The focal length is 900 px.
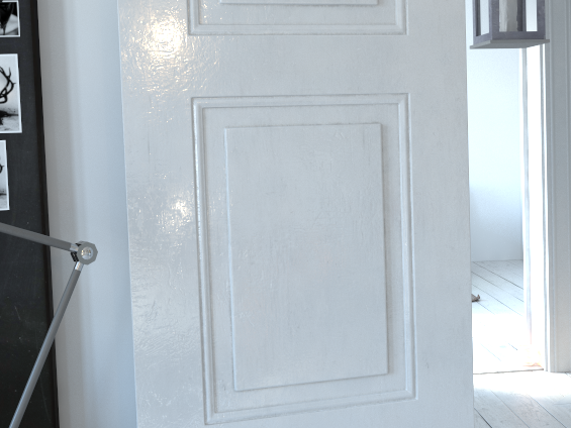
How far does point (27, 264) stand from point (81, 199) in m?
0.16

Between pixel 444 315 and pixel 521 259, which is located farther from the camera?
pixel 521 259

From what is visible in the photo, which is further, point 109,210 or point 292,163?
point 109,210

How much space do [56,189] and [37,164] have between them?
3.1 inches

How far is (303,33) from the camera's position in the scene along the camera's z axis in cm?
167

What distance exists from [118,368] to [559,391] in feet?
11.2

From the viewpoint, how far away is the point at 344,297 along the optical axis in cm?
173

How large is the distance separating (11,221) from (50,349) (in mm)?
257

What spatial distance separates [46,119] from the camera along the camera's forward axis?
1.77 m

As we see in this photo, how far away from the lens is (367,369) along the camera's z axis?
5.74ft

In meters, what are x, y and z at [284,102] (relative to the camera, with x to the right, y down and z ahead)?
(0.00, -0.21, 1.67)

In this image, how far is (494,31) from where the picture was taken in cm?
317

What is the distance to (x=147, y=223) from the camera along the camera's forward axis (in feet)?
5.35

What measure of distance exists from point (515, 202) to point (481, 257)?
0.67m

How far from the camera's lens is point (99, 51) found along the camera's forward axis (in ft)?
5.79

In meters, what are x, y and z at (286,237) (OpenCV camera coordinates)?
(0.00, 0.04, 1.69)

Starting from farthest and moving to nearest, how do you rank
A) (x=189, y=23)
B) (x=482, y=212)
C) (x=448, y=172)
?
1. (x=482, y=212)
2. (x=448, y=172)
3. (x=189, y=23)

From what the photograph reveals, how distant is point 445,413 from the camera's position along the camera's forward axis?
5.89 feet

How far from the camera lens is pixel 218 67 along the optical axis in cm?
163

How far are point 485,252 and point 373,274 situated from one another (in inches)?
298

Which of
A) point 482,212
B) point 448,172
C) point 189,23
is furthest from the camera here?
point 482,212

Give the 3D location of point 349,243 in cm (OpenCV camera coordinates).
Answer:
(12, 6, 172)

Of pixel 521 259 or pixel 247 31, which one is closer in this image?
pixel 247 31
